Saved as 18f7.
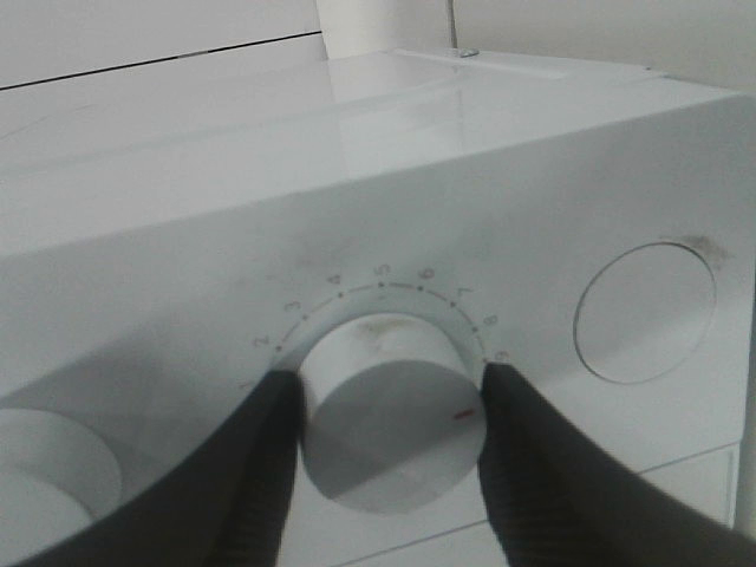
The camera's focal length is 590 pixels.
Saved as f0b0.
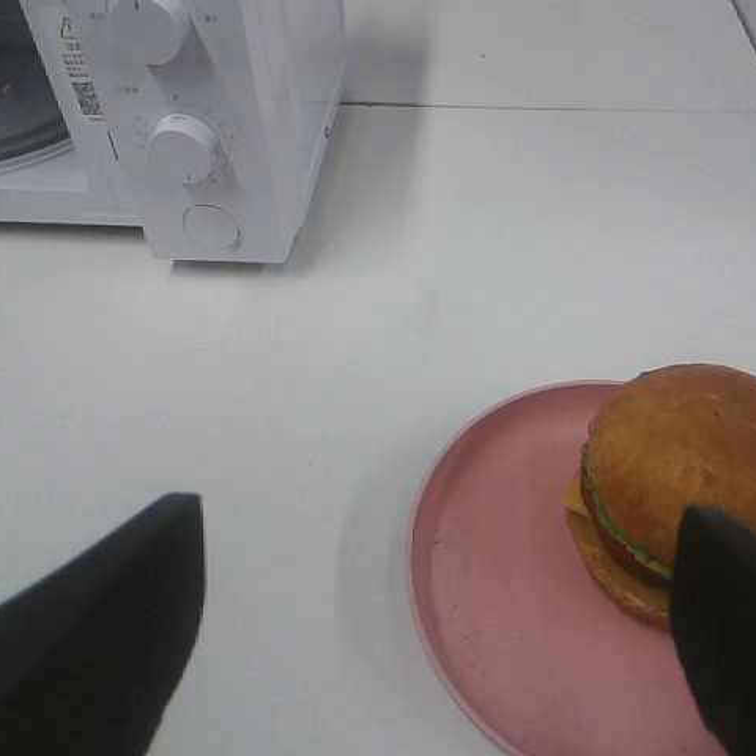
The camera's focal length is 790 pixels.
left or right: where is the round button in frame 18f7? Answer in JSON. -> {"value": "right"}
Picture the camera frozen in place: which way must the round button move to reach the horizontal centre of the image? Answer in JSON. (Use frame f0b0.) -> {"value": "right"}
